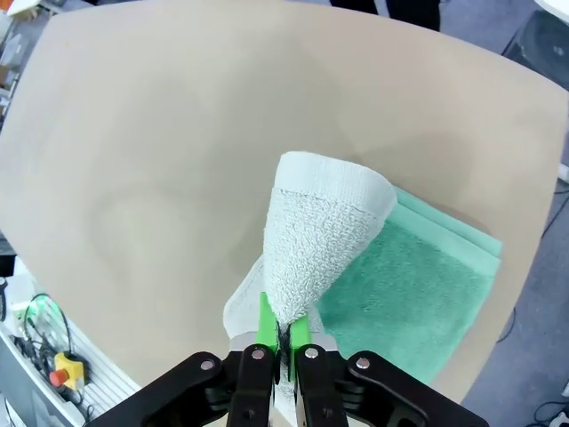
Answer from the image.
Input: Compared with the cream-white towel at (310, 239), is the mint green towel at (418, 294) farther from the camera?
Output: Yep
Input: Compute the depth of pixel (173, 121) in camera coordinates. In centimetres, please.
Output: 41.4 centimetres
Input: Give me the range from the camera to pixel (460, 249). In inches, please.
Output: 10.6 inches
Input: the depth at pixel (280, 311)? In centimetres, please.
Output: 12.5 centimetres
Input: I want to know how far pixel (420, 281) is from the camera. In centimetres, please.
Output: 28.1 centimetres
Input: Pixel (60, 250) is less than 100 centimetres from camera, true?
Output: Yep
